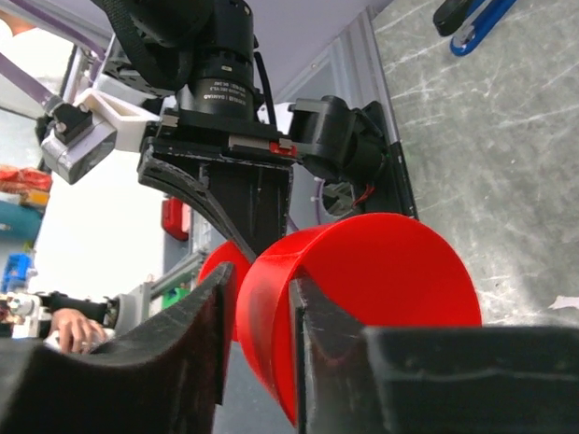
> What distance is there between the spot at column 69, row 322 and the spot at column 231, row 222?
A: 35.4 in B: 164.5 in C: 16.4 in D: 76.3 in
A: 35.4 in
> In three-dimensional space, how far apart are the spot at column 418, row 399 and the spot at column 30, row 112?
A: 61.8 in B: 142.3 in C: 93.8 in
B: 142.3 in
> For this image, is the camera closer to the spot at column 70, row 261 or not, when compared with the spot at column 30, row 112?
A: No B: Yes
B: Yes
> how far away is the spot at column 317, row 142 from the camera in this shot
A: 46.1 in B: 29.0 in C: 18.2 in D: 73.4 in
C: 18.2 in
